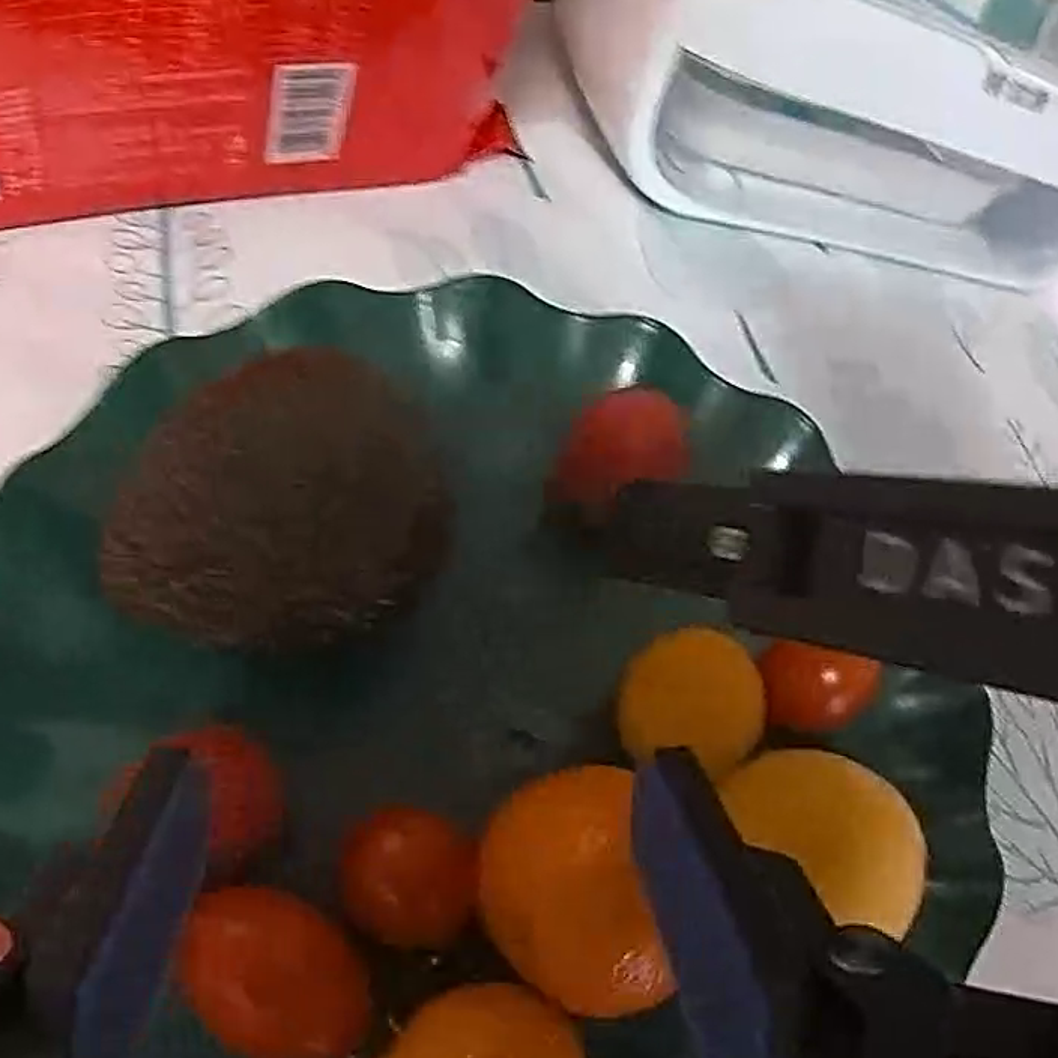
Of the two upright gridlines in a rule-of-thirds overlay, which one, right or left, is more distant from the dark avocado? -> Right
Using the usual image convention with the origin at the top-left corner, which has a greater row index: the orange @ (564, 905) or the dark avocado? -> The orange
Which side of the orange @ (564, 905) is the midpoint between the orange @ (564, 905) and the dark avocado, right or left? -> Left
